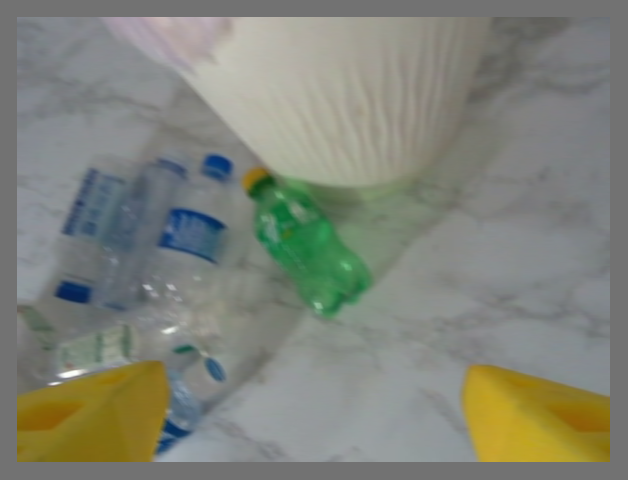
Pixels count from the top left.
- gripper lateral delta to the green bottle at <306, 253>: left 0.8 cm
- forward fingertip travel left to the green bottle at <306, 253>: 20.4 cm
